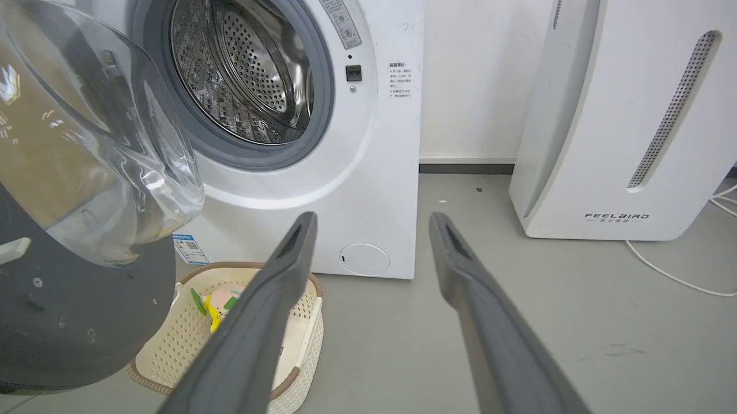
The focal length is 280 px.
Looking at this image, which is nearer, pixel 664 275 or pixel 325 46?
pixel 325 46

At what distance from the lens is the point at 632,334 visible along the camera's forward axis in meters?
0.538

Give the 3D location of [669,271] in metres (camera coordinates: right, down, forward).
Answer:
(0.715, 0.158, 0.635)

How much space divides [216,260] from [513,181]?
85.7 cm

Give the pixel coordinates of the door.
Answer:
(75, 322)

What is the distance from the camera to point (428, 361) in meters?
0.543

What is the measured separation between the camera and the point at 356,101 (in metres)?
0.437

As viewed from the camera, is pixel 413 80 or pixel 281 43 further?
pixel 281 43

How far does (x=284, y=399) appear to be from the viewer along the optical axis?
411 millimetres

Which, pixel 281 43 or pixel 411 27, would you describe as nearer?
pixel 411 27

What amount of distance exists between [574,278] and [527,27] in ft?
2.127

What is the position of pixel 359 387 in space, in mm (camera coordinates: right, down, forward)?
(-13, 337, 517)

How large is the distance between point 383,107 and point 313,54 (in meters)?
0.124

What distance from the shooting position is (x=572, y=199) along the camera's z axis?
0.648 m

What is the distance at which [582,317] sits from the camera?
580 millimetres

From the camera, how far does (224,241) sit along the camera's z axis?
0.672 m

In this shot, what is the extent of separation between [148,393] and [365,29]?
75.5 cm

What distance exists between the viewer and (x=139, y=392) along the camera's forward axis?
0.537 meters
